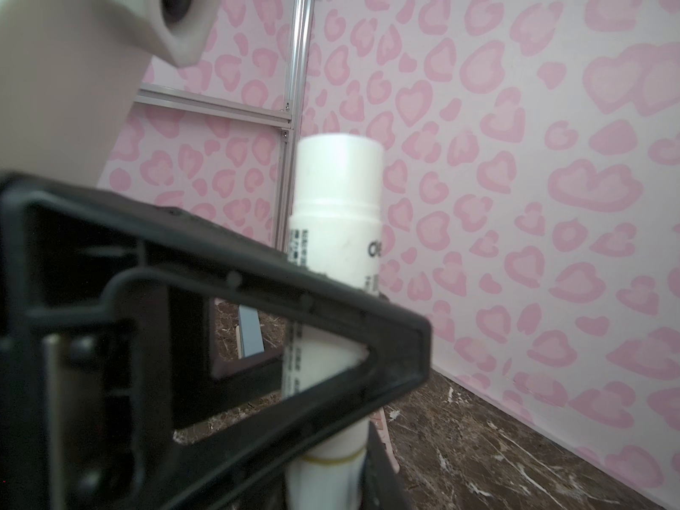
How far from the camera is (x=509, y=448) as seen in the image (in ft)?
1.493

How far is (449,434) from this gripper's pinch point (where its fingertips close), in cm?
45.4

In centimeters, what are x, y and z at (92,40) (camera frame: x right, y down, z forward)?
(-5.8, -4.7, 6.3)

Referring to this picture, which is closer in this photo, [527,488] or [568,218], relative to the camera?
[527,488]

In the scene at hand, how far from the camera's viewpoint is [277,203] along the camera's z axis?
783 mm

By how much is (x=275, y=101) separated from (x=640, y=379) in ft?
2.697

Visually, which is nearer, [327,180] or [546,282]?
[327,180]

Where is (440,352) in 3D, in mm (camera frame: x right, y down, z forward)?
(207, 191, 612)

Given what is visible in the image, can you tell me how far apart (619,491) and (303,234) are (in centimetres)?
62.5

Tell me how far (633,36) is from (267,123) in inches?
23.76

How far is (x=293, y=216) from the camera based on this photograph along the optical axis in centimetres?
7.2

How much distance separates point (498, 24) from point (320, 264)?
595 millimetres

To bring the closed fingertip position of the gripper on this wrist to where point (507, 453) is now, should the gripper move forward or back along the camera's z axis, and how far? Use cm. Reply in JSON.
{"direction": "forward", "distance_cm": 35.5}

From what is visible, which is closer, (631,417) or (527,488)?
(527,488)

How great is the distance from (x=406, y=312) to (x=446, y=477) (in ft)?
1.449

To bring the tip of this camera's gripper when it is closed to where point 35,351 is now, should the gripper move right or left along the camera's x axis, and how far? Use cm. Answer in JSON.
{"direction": "left", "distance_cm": 3.5}

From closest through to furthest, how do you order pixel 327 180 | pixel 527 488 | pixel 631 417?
1. pixel 327 180
2. pixel 527 488
3. pixel 631 417

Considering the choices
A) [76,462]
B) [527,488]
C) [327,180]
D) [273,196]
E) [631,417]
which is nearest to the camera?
[76,462]

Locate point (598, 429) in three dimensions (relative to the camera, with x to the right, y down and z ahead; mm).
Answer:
(406, 259, 481)

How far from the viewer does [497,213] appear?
1.697 ft

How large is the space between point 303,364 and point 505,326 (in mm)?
564

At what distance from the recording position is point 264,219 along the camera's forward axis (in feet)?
2.547

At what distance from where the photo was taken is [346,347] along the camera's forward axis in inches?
2.68

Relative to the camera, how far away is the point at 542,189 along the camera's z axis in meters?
0.477

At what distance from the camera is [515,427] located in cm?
49.4

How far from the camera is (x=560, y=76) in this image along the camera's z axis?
0.446 meters

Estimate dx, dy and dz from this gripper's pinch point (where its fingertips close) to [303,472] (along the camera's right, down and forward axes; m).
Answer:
(-0.001, 0.000, -0.024)
